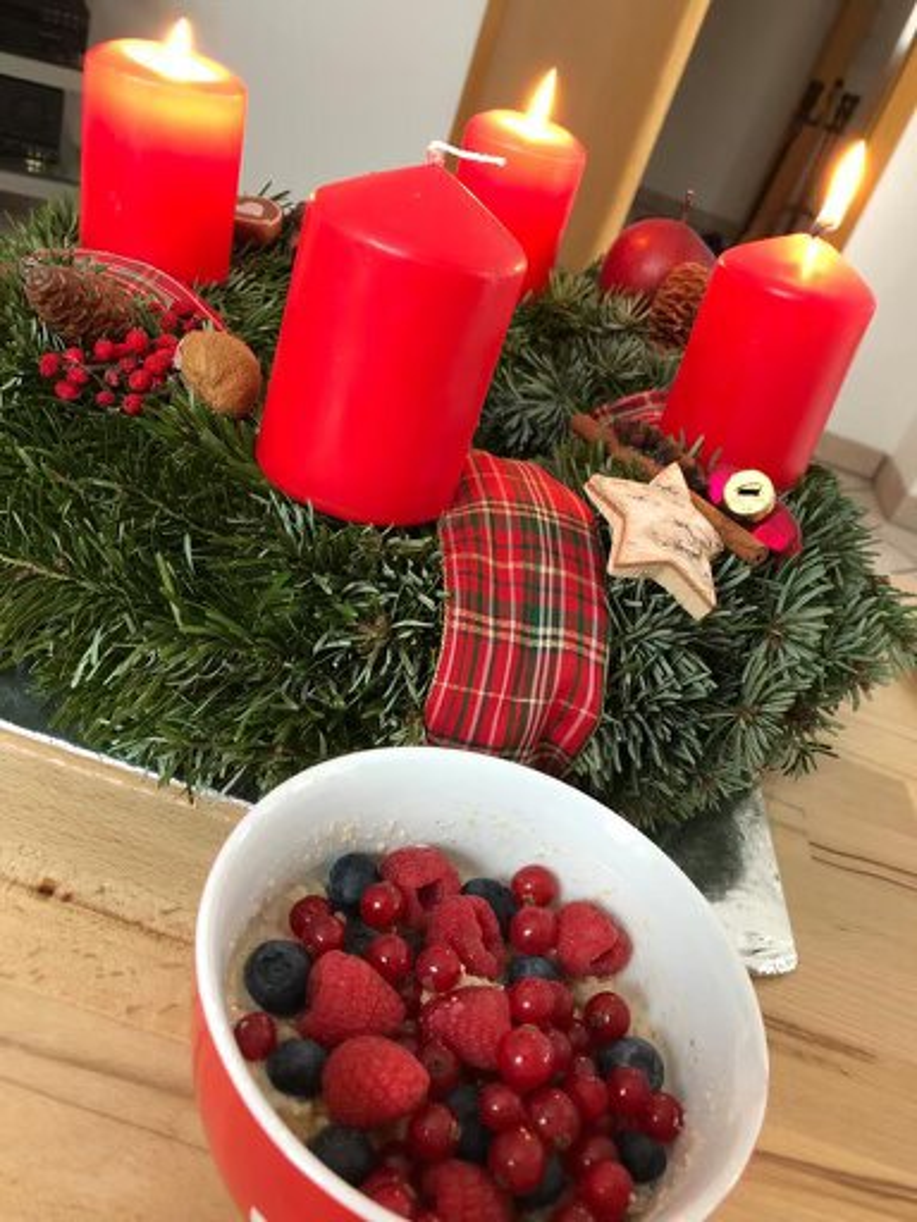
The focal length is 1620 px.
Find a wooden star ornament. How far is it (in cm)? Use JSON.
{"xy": [660, 535], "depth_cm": 45.3}
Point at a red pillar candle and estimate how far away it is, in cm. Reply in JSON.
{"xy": [388, 347], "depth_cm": 41.5}
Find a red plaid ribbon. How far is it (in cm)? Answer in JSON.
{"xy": [519, 619], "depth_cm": 44.9}
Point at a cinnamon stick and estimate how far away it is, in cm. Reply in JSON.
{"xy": [698, 502], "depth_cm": 47.8}
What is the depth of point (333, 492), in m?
0.44
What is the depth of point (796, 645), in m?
0.47
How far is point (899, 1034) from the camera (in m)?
0.48
